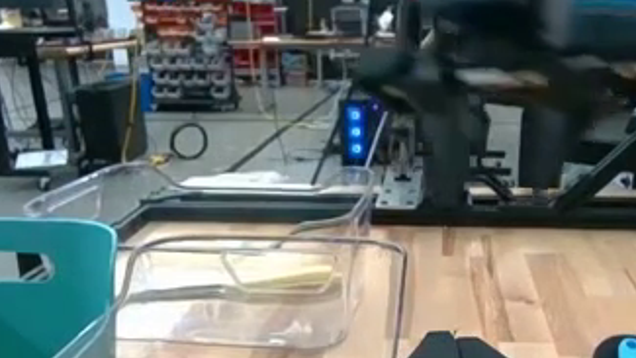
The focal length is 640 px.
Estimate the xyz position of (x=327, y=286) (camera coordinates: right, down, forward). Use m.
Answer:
(0.009, 0.095, 0.556)

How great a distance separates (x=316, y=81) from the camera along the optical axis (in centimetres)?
464.7

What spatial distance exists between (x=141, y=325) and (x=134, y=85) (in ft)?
11.090

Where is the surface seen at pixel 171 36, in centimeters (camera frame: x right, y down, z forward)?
(-98.9, -96.7, 465.0)

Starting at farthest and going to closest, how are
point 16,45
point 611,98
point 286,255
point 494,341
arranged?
point 16,45 → point 286,255 → point 494,341 → point 611,98

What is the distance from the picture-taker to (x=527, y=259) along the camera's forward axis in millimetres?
614

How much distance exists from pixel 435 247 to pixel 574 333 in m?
0.202

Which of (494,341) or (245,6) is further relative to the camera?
(245,6)

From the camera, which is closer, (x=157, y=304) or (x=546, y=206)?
(x=157, y=304)

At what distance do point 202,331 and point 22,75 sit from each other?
12.323ft

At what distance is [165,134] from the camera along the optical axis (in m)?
4.229

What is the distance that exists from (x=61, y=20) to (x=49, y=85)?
1.234ft

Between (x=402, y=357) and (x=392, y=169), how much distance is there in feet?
1.305

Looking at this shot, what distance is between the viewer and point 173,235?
696mm

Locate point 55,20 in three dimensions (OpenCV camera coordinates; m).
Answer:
(-1.404, -0.845, 3.743)

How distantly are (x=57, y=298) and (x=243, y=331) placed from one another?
144 mm

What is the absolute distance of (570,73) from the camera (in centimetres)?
31.5

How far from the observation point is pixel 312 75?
4641 mm

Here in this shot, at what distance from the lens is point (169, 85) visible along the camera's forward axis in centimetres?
470.3

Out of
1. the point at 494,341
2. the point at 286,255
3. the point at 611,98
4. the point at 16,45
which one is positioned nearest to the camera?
the point at 611,98

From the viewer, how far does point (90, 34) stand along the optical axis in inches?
154.38

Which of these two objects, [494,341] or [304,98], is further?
[304,98]

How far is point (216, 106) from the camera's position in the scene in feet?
15.503
